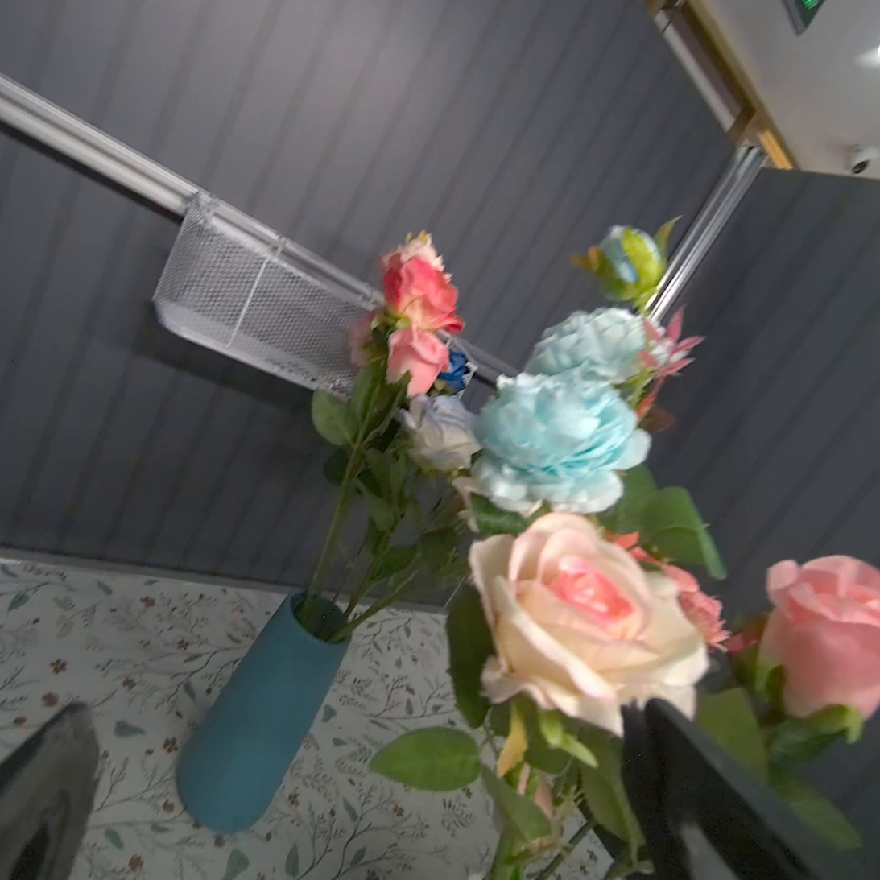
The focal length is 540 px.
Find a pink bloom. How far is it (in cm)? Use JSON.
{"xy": [842, 640], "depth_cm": 20.2}
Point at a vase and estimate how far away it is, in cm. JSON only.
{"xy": [241, 748], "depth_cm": 49.0}
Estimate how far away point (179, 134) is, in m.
0.568
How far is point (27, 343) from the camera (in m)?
0.600
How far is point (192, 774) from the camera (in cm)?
51.5
